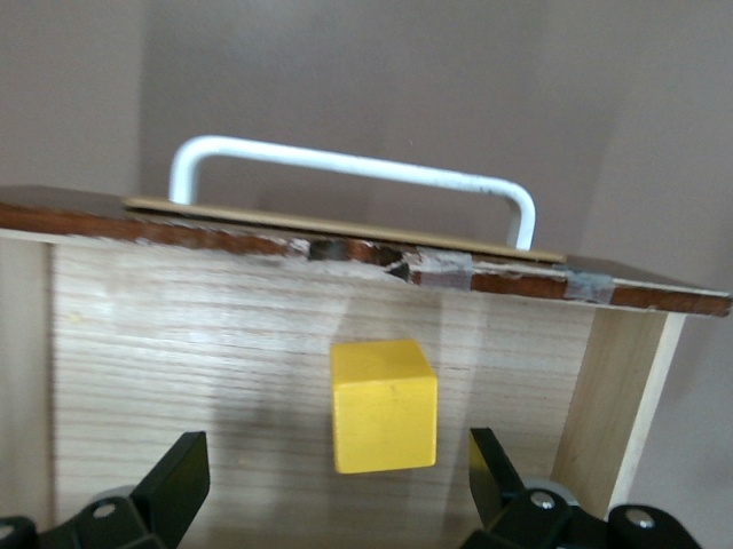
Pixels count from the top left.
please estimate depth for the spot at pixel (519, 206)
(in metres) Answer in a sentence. The depth of the spot at pixel (519, 206) is 0.207 m.
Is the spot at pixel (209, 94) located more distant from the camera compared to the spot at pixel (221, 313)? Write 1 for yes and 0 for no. 1
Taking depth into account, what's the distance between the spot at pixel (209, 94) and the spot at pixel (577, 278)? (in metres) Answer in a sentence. The distance from the spot at pixel (209, 94) to the spot at pixel (577, 278) is 0.268 m.
